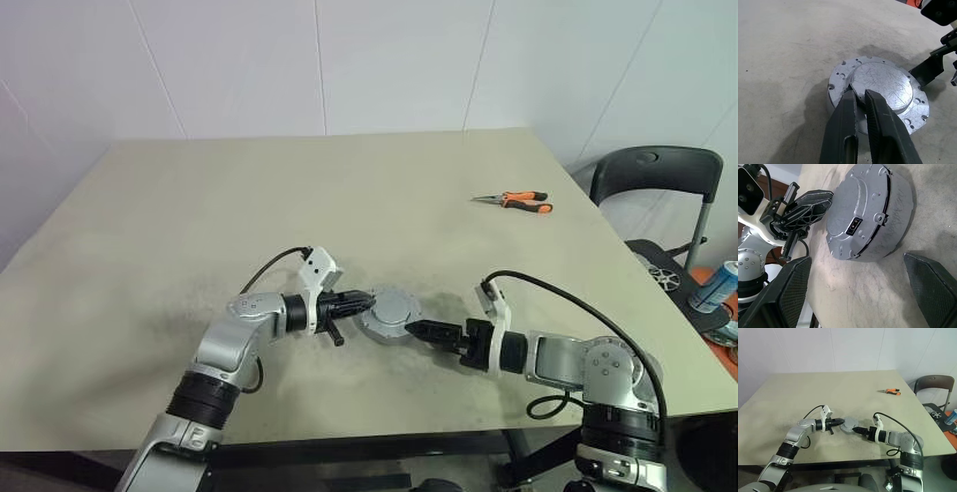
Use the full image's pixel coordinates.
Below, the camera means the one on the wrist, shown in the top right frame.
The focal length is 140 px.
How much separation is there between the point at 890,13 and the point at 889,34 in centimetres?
11.4

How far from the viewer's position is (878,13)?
32.7 centimetres

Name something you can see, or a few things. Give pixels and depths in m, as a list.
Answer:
- lid (882, 85): 0.120 m

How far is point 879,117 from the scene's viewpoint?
0.067 metres

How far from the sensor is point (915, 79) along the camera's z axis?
0.142 meters

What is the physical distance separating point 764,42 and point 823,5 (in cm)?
17.5

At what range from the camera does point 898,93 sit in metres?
0.118

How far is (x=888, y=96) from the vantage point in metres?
0.113

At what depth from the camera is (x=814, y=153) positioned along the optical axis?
0.352 ft

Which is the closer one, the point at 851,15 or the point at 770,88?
the point at 770,88

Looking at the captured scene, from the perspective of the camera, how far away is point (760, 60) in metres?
0.160

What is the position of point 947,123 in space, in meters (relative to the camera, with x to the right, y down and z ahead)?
(0.117, 0.049, 0.151)

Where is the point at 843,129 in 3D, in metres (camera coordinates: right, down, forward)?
(-0.002, 0.022, 0.060)

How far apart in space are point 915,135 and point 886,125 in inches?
3.76

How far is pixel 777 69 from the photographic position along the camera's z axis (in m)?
0.156

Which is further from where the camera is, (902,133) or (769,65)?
(769,65)

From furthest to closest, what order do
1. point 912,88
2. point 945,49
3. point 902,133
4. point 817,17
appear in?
1. point 817,17
2. point 945,49
3. point 912,88
4. point 902,133

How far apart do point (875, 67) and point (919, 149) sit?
0.091m
